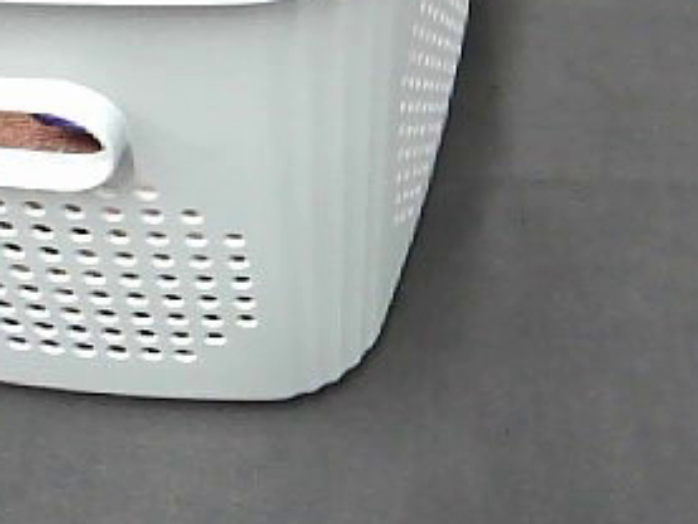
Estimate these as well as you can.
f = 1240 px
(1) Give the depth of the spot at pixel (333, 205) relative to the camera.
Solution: The camera is 12.7 in from the spot at pixel (333, 205).
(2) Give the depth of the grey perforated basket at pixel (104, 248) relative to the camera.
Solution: The camera is 13.1 in from the grey perforated basket at pixel (104, 248).
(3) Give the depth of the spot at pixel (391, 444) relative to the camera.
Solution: The camera is 16.0 in from the spot at pixel (391, 444).
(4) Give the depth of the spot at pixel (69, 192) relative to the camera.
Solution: The camera is 12.4 in from the spot at pixel (69, 192).
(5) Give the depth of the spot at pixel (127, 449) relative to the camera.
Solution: The camera is 16.0 in from the spot at pixel (127, 449).
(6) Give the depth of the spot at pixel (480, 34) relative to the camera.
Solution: The camera is 20.5 in from the spot at pixel (480, 34).
